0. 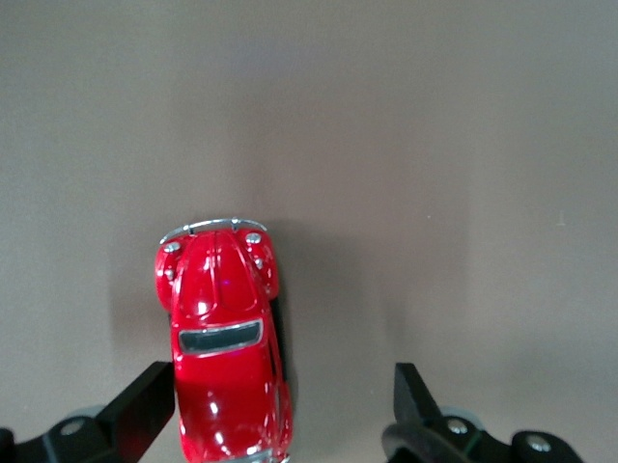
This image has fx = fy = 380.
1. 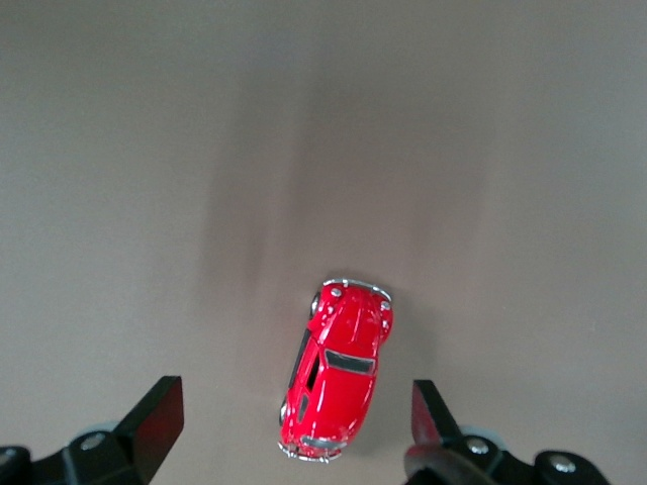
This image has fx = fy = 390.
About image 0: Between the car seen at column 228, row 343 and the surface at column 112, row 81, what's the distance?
I'd say 11.1 centimeters.
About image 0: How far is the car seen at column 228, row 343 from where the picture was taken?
That's 13.2 centimeters.
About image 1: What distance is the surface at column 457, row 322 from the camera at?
The depth is 24.0 centimeters.
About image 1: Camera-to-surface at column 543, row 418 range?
It's 25.3 centimeters away.
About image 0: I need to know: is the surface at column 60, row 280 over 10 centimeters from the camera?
Yes.
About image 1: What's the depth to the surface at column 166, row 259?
Roughly 20.9 centimeters.
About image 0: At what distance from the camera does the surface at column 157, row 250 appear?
It's roughly 15.4 centimeters from the lens.
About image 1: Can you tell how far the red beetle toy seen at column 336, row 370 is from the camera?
19.7 centimeters from the camera.
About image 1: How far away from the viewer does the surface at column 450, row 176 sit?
Somewhere near 23.1 centimeters.
